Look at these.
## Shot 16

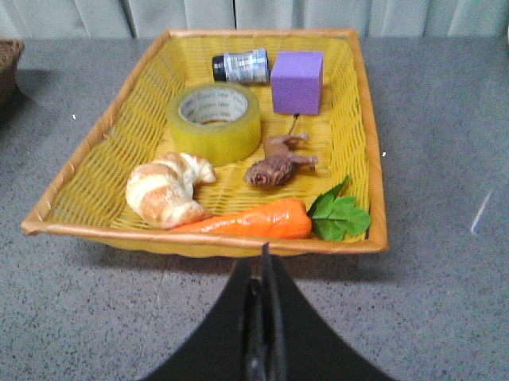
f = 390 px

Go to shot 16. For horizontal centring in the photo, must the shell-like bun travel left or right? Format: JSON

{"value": "right"}

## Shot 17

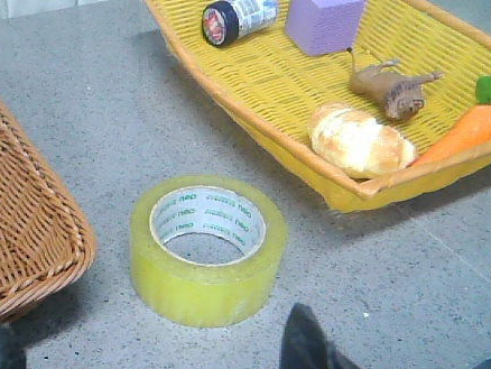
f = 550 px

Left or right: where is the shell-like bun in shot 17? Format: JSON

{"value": "right"}

